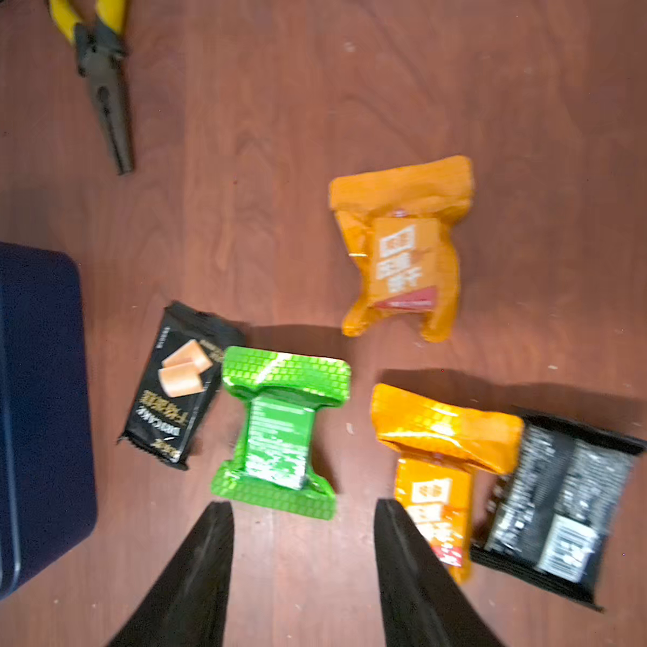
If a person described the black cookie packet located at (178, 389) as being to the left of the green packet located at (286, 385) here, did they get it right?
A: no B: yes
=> B
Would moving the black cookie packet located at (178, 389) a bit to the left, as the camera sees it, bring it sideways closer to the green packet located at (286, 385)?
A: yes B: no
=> B
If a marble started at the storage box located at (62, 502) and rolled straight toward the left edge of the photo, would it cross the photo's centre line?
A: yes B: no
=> B
